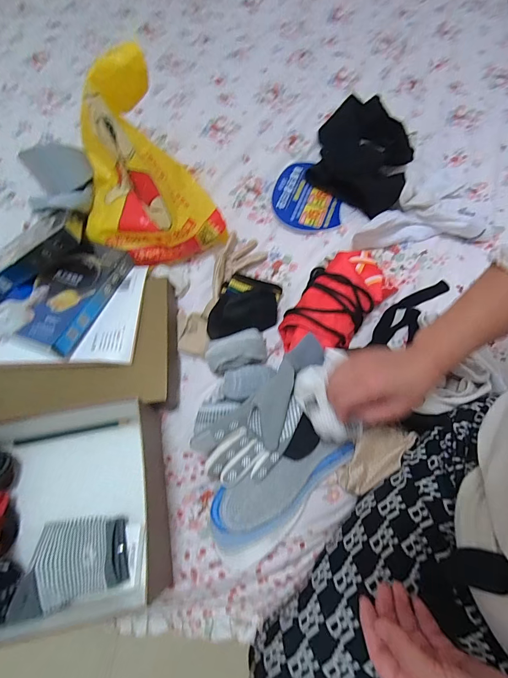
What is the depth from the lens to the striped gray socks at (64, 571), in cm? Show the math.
Edge pixels: (0, 585), (127, 545)
True span parallel to the image plane ≈ 16.3 cm
Span in pixels = √((127 - 0)² + (585 - 545)²) = 133 px
Focal length ≈ 340 px
Depth = focal length · true span / span in pixels = 340 · 16.3 / 133 = 41.7 cm
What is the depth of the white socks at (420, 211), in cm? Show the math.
Edge pixels: (351, 240), (488, 227)
True span parallel to the image plane ≈ 24.4 cm
Span in pixels = √((488 - 351)² + (240 - 227)²) = 138 px
Depth = focal length · true span / span in pixels = 340 · 24.4 / 138 = 60.1 cm
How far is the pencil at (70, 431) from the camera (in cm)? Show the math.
Edge pixels: (12, 443), (129, 421)
True span parallel to the image plane ≈ 17.3 cm
Span in pixels = √((129 - 12)² + (443 - 421)²) = 119 px
Depth = focal length · true span / span in pixels = 340 · 17.3 / 119 = 49.4 cm
